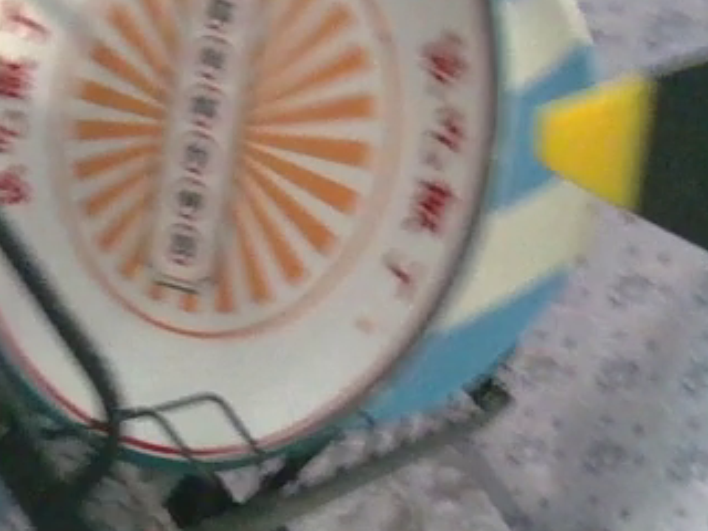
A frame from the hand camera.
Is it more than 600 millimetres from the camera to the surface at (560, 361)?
yes
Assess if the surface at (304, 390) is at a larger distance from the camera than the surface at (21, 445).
yes
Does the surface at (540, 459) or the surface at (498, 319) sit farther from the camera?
surface at (540, 459)
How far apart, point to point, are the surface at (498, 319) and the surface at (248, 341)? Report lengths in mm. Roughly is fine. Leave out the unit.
84
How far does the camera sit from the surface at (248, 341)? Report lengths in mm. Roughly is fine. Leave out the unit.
254
